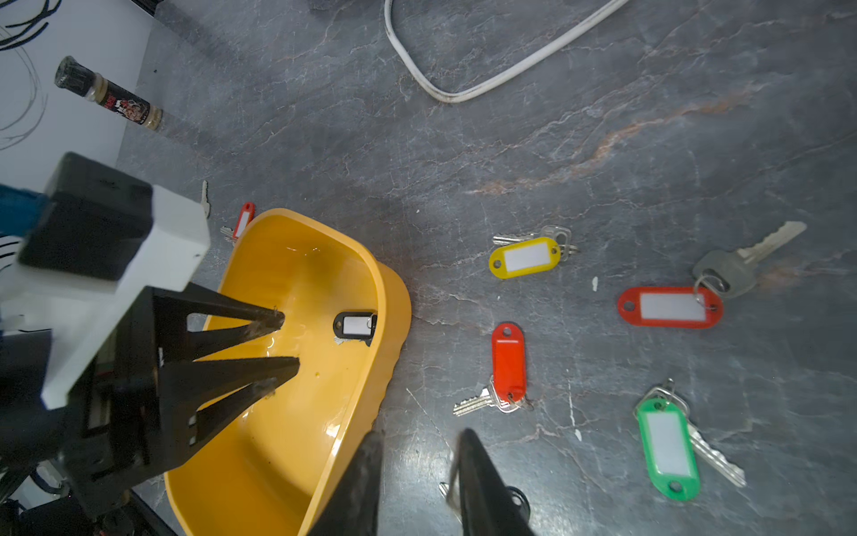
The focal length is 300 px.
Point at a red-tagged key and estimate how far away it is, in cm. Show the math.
Pixel: (507, 339)
Edges: (492, 363), (525, 361)
Apparent size = √((525 - 492)² + (363 - 361)²) = 33 px
Physical size ≈ 2.2 cm
Distance = focal length × physical size / apparent size = 300 × 2.2 / 33 = 20.0 cm
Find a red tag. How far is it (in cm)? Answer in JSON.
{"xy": [650, 306], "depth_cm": 18.1}
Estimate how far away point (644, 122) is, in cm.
19.8
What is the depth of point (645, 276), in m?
0.186
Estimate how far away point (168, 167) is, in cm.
45.6
